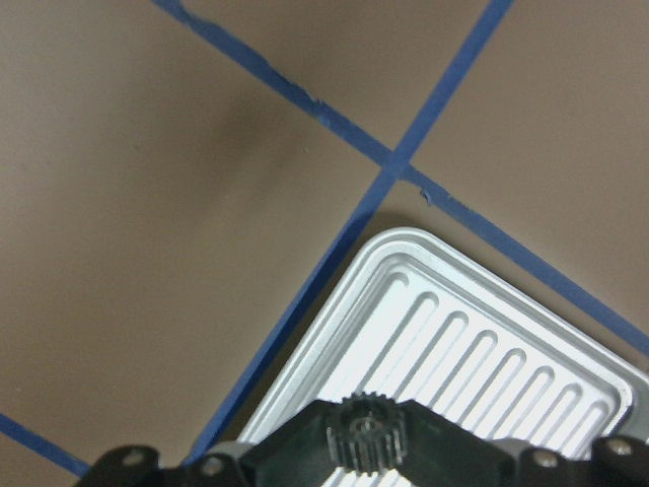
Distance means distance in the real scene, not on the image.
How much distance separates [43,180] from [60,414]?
0.129m

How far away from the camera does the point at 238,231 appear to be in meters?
0.246

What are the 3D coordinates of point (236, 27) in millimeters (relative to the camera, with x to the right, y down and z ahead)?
(-46, -104, 230)

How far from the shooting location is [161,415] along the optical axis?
0.857ft

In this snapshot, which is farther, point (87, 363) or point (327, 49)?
point (87, 363)

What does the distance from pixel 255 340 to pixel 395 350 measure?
78mm

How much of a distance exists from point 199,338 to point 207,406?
0.040 meters

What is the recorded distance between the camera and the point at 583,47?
0.778 feet

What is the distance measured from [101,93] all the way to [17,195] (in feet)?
0.225

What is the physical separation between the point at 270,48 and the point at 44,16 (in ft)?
0.363

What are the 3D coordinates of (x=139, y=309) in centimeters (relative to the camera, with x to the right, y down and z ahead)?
(-10.2, 3.7, 25.1)

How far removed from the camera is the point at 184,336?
25.4cm

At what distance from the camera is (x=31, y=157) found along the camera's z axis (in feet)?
0.778

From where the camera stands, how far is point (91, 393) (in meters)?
0.258

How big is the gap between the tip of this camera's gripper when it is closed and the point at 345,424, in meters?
0.032

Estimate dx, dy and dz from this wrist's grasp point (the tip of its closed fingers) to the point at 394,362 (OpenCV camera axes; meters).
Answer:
(0.025, 0.008, 0.100)

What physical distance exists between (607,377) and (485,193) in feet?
0.422

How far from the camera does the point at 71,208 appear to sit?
242 millimetres

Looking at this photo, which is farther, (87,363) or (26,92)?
(87,363)

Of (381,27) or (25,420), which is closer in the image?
(381,27)

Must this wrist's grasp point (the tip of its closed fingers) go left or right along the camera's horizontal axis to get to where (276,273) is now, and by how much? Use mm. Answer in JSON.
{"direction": "left", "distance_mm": 40}

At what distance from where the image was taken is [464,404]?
0.265 metres

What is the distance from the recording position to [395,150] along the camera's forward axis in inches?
9.55

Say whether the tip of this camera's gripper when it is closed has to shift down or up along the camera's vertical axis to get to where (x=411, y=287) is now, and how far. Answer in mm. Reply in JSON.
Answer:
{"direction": "up", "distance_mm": 35}

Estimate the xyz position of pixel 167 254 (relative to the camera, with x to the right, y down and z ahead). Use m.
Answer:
(-0.086, 0.007, 0.247)
